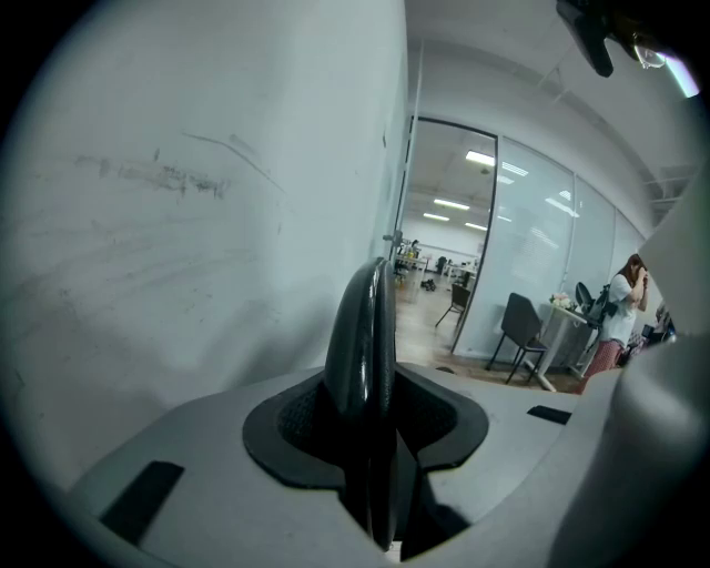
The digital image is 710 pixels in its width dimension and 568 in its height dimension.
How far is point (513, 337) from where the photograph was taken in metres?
1.22

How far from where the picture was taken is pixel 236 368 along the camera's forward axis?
146 millimetres

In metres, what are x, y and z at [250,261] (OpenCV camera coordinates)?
(-0.107, -0.022, 0.147)

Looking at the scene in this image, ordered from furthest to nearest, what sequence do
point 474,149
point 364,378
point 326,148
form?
point 474,149
point 326,148
point 364,378

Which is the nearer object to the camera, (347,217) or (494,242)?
(347,217)

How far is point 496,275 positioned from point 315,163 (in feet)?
6.08

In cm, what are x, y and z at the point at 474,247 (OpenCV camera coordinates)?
(313.4, -97.3, 404.2)

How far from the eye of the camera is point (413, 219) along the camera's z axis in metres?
4.31

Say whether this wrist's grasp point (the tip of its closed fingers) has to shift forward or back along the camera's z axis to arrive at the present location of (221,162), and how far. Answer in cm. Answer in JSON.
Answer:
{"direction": "back", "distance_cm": 2.3}

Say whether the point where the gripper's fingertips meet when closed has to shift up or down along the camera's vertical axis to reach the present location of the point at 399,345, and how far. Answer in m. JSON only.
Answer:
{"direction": "down", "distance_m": 0.614}

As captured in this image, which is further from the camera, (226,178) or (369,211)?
(369,211)

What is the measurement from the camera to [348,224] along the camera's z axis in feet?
1.38

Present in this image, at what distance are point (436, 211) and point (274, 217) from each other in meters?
4.92

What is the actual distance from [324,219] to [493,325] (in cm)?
197.5

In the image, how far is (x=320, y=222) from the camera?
268 millimetres

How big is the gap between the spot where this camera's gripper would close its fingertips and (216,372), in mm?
146

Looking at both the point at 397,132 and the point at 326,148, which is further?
the point at 397,132

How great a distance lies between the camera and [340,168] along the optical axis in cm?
28.6

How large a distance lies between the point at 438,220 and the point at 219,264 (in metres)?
4.94

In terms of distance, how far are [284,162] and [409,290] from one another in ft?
14.20

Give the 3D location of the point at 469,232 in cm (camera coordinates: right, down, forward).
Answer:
(300.1, -139.4, 401.2)

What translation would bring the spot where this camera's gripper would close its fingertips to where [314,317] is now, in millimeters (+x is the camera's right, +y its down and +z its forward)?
(-101, 17, 222)

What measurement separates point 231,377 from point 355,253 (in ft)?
1.55

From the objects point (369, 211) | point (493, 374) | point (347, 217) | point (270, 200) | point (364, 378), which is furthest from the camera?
point (493, 374)

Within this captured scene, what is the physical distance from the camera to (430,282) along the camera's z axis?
442.1 cm

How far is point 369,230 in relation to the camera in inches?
27.62

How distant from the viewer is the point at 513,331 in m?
1.22
